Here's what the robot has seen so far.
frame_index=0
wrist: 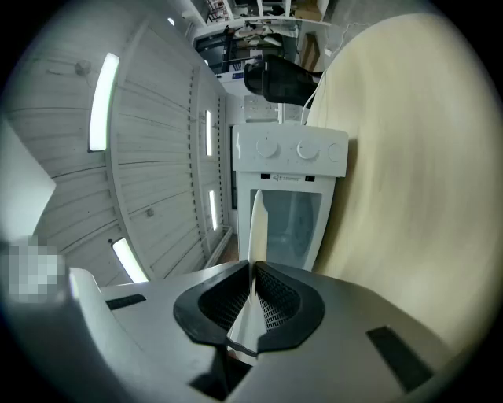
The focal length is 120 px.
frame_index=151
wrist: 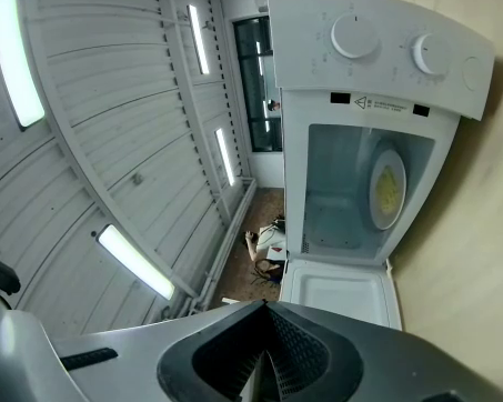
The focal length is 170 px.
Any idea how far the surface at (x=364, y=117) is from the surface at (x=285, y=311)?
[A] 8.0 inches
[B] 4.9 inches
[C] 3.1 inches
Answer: [A]
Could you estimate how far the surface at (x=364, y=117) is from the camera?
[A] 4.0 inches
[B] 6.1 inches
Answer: [B]
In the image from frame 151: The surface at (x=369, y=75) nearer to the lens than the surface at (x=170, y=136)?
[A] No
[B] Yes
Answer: [B]
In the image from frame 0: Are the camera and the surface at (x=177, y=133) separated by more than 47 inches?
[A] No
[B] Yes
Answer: [B]
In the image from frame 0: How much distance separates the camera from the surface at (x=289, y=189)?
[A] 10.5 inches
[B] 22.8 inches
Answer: [A]
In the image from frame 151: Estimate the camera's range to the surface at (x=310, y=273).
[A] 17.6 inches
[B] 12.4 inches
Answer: [B]
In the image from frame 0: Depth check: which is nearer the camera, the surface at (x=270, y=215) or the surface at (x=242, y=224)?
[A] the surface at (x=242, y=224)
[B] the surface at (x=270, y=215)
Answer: [A]
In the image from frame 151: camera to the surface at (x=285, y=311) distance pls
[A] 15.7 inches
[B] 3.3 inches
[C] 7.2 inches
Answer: [B]
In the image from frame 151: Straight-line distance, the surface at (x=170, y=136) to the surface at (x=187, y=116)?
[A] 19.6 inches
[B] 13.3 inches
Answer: [A]
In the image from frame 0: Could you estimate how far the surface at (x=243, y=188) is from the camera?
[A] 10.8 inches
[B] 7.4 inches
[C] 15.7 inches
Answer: [A]
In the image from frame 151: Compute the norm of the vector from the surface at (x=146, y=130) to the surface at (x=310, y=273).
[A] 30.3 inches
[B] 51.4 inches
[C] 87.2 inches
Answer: [C]
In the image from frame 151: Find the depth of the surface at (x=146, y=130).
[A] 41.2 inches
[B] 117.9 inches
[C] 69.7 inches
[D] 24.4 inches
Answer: [C]
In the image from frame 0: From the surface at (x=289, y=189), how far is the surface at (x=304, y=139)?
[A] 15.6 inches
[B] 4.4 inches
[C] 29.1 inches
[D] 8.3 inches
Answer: [B]
